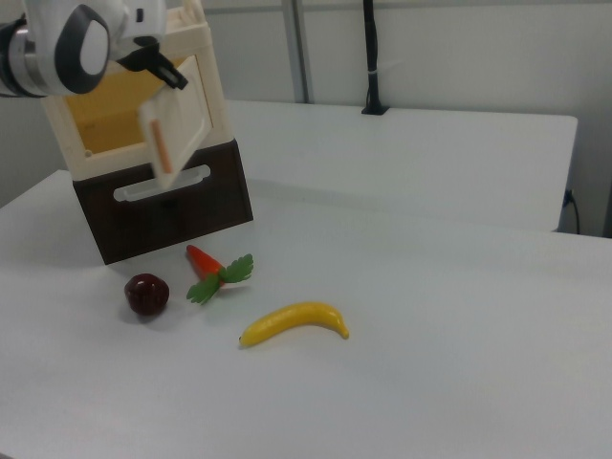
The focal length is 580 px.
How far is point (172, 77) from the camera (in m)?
0.953
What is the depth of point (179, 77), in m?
0.954
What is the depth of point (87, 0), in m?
0.766
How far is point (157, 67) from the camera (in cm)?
93.7
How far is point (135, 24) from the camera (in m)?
0.839
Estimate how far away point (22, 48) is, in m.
0.747
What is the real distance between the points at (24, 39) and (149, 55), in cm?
20.2
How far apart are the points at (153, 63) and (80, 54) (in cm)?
19.2
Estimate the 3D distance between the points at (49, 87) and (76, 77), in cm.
4.2
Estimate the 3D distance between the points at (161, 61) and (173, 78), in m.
0.033
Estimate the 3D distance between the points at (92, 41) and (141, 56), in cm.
14.4
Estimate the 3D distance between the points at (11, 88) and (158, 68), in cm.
23.3
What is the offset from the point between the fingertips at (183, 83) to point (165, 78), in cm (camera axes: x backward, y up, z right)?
6.1, -0.7, -1.7
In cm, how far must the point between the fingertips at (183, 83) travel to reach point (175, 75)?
10.7
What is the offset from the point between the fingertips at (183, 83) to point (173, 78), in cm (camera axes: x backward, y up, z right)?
10.6, -1.9, 0.7
